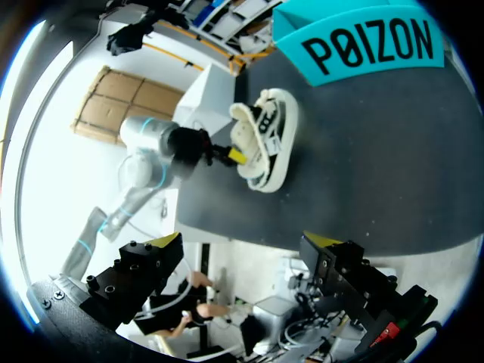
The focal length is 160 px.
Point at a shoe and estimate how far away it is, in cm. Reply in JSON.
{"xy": [262, 134], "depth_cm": 30.0}
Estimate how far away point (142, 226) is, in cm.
131.6
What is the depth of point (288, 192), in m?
0.324
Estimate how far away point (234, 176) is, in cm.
47.3
